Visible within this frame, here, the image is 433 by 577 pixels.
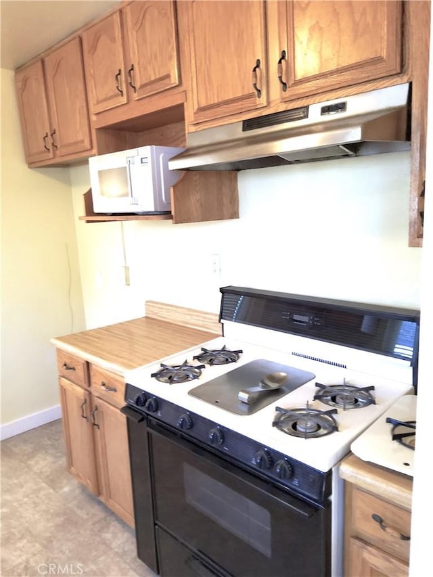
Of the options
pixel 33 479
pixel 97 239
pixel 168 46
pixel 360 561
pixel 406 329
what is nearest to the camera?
pixel 360 561

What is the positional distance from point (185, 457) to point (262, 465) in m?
0.37

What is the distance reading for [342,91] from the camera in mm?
1271

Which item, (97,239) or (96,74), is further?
(97,239)

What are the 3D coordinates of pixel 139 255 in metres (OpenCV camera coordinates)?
(-0.48, -0.21, 2.67)

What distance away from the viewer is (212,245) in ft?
7.13

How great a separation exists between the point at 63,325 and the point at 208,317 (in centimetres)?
158

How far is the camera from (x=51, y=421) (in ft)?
10.8

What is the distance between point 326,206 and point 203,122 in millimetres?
580

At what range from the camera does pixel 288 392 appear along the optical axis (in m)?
1.44

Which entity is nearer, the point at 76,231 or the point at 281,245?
the point at 281,245

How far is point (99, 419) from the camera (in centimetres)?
205

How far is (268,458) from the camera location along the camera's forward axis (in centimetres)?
118

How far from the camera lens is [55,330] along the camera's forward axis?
327 centimetres

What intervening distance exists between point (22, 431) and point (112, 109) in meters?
2.37

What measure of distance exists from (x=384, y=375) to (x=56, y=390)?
263 centimetres

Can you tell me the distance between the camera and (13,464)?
9.02ft

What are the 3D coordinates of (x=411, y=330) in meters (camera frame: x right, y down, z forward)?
(0.63, 0.14, 1.39)

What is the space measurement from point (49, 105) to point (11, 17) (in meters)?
0.53

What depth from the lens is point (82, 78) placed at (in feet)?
7.34

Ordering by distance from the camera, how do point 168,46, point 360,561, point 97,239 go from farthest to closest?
point 97,239
point 168,46
point 360,561

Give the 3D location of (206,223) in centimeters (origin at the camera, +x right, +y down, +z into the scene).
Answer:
(-5, -33, 218)

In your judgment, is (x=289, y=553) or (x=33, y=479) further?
(x=33, y=479)
